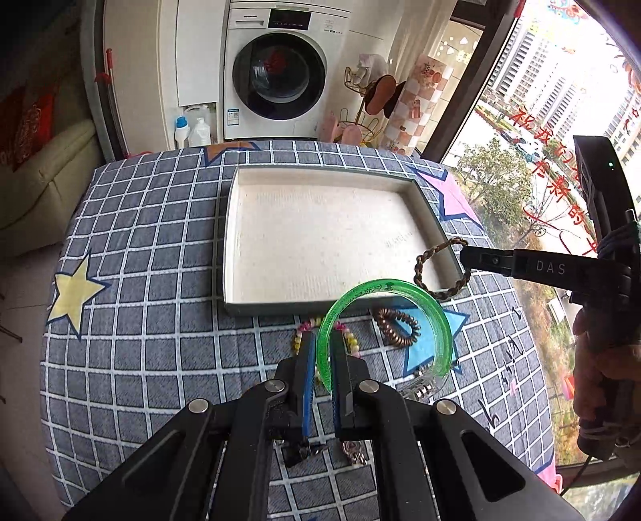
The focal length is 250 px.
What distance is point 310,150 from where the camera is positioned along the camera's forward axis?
41.9 centimetres

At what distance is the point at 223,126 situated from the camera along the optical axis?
3.845 feet

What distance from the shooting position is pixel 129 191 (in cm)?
29.7

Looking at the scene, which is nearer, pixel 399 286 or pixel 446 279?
pixel 399 286

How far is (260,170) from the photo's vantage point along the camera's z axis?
12.84 inches

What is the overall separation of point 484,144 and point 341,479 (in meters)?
1.437

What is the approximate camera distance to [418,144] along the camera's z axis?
3.984 ft

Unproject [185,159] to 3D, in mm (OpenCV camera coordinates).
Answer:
(-240, -200, 349)

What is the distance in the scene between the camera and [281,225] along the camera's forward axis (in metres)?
0.311

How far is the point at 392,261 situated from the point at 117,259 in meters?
0.367

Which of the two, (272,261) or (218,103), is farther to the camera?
(218,103)

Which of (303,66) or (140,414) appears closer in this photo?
(140,414)

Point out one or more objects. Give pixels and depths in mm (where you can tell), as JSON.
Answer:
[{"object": "green bangle", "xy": [400, 292]}, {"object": "washing machine", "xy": [280, 72], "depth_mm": 885}, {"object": "shallow white tray", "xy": [236, 249], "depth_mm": 282}, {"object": "copper spiral hair tie", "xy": [396, 327]}]

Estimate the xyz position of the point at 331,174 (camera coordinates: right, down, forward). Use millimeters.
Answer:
(13, -151, 354)

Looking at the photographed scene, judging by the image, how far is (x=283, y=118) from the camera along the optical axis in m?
1.087

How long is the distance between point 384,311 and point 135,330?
0.923 feet

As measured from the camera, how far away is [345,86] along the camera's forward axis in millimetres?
1033

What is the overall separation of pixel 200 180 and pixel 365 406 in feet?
1.251
